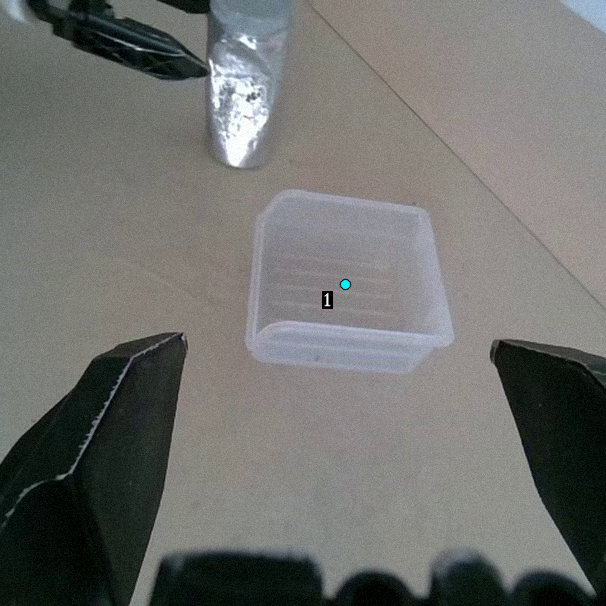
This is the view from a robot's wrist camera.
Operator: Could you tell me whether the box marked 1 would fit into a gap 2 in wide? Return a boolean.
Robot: False
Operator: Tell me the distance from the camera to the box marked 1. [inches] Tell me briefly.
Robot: I'd estimate 12.6 in.
